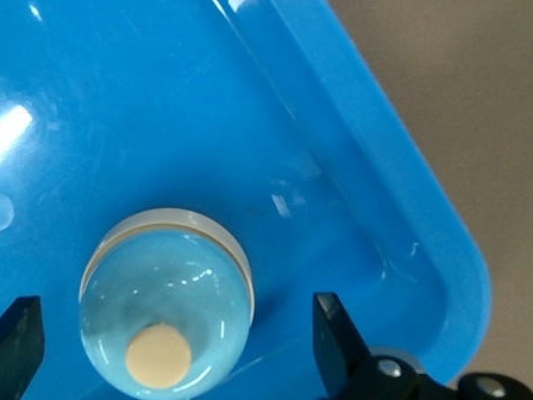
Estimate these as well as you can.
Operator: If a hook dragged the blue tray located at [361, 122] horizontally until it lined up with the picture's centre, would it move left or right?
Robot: left
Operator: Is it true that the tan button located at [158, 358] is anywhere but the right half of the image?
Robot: yes
